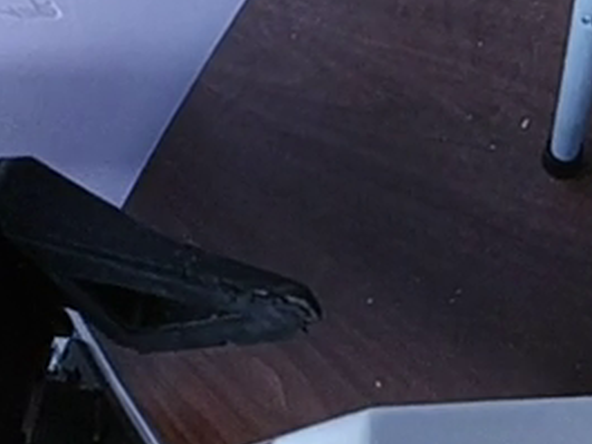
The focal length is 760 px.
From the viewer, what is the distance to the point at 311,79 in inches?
21.14

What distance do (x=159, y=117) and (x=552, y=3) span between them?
0.42 m

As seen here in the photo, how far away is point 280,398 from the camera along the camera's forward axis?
0.43 m

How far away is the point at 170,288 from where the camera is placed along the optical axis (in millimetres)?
169

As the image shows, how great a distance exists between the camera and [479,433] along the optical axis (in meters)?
0.13

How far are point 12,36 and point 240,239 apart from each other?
0.952ft

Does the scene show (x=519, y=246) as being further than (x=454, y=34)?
No

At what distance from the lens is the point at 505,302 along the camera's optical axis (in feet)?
1.13

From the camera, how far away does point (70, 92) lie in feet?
2.19

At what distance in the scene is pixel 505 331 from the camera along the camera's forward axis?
0.34 meters

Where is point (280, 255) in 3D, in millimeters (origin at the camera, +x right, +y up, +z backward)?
(-10, -21, -483)

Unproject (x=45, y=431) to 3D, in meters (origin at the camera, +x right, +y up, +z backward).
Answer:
(-0.066, -0.054, -0.186)

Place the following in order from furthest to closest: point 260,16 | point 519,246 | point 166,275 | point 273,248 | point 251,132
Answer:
point 260,16 → point 251,132 → point 273,248 → point 519,246 → point 166,275

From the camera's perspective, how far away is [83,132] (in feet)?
2.25

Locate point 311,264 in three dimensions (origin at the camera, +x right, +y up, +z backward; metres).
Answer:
(0.009, -0.025, -0.457)

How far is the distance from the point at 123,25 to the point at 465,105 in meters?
0.38

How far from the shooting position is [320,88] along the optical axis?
524 mm

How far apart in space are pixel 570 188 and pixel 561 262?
3.7 centimetres

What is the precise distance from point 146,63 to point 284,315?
0.56 m

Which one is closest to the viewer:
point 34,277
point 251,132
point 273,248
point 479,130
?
point 34,277

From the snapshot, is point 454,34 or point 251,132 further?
point 251,132

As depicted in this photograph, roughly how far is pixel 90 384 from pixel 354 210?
0.888 ft

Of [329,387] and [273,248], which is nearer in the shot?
[329,387]
